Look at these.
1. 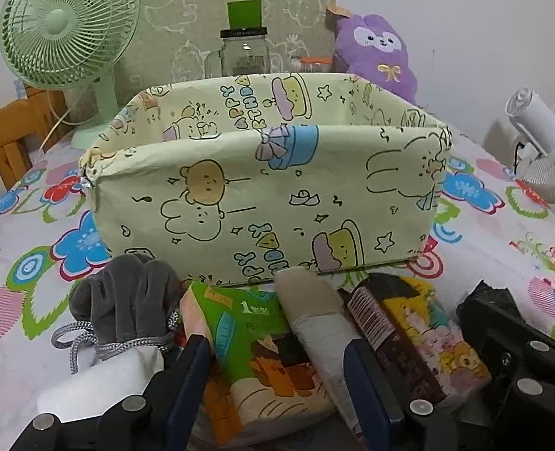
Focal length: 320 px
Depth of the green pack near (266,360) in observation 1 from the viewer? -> Approx. 115 mm.
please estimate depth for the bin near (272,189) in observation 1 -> Approx. 153 mm.
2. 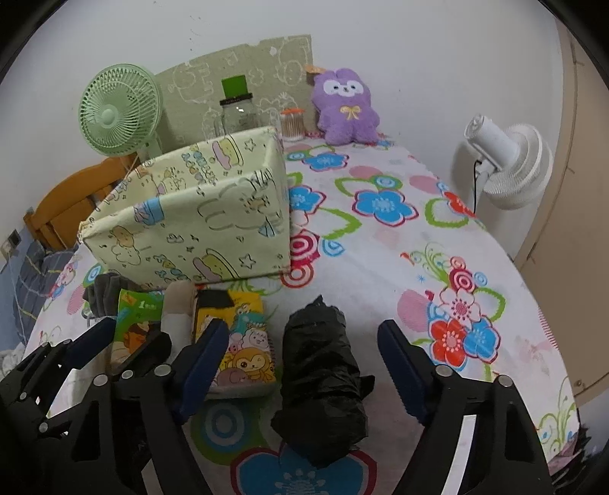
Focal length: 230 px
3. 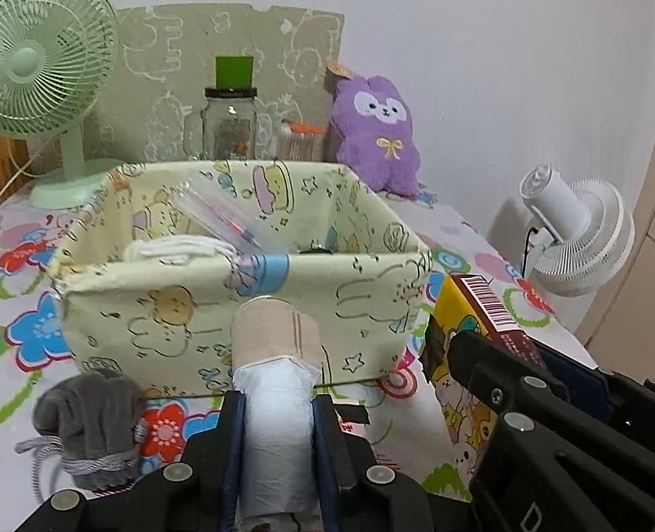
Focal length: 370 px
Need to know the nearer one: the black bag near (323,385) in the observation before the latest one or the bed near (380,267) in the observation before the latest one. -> The black bag.
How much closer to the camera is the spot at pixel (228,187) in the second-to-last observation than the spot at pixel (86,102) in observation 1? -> 395 mm.
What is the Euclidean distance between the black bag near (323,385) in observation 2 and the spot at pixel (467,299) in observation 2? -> Approx. 144 mm.
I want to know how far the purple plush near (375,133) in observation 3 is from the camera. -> Approx. 532 mm.
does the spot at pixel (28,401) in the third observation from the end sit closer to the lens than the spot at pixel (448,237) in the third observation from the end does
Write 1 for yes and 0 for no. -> 1
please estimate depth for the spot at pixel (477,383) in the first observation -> Approx. 98 mm.
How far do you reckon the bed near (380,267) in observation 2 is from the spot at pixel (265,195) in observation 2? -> Approx. 116 mm.
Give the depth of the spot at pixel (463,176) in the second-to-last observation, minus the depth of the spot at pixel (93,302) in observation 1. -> 516 mm.
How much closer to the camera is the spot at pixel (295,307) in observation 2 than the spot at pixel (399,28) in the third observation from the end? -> 356 mm.
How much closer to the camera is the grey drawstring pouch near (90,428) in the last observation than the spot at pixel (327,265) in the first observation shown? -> 62 mm.
